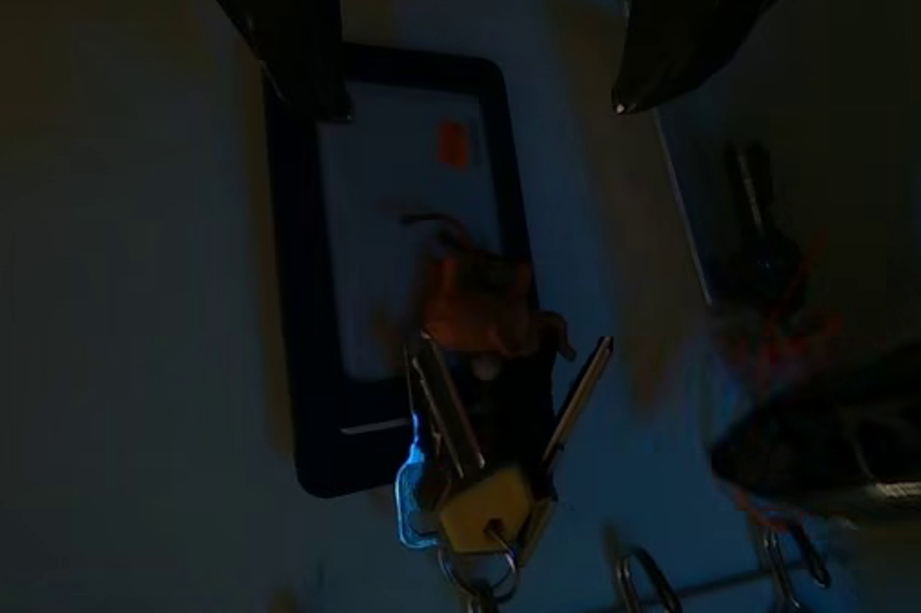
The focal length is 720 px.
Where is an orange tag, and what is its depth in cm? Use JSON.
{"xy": [454, 135], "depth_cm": 17.6}
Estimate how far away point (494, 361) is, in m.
0.148
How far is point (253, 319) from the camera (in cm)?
14.6
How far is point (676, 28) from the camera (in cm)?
8.8
